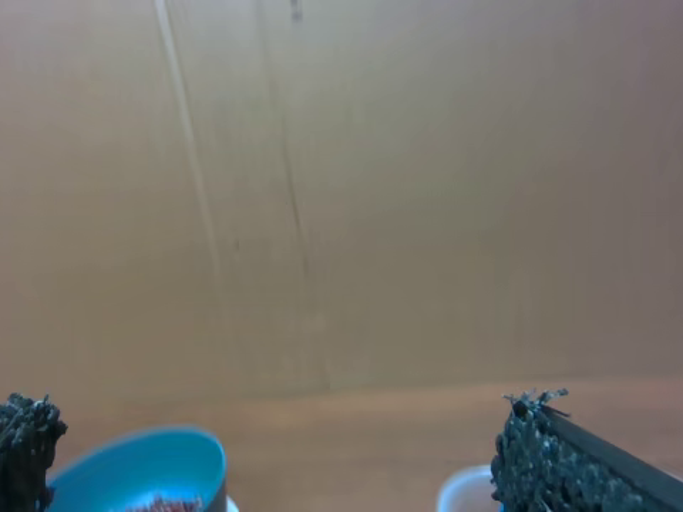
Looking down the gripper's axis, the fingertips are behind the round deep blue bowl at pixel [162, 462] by 240 mm.
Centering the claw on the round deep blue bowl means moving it 112 mm to the left and 288 mm down.
